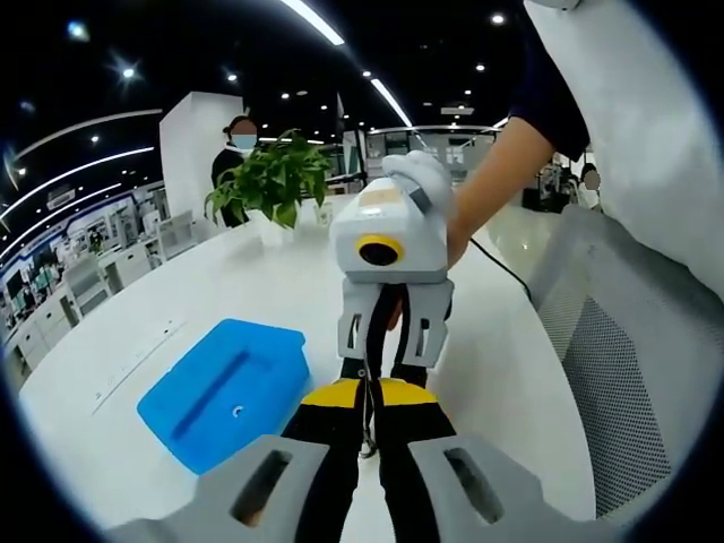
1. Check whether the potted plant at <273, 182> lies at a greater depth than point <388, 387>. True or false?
True.
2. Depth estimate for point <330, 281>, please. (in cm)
I'd estimate 43.6 cm.
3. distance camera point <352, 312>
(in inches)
Point <352, 312> sits about 6.9 in away.
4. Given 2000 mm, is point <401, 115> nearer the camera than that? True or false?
False.
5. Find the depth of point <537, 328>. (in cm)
I'd say 24.3 cm.
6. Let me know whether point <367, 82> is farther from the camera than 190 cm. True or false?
True.
